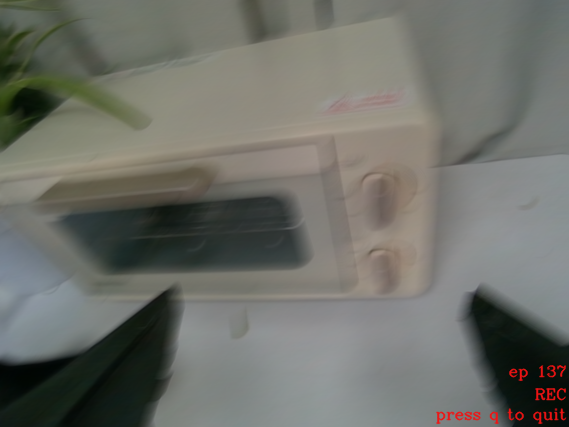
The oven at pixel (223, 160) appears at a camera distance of 23.3 centimeters.
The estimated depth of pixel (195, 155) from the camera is 23.2 centimeters.
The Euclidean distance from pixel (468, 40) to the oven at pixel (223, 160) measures 28.0 centimeters.
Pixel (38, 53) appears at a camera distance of 40.2 centimeters.
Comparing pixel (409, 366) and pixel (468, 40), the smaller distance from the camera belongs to pixel (409, 366).
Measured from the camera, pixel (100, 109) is 32.3 centimeters away.
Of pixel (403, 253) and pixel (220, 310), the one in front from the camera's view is pixel (403, 253).
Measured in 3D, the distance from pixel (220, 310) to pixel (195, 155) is 20.0 centimeters.
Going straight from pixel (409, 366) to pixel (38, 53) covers 50.8 centimeters.
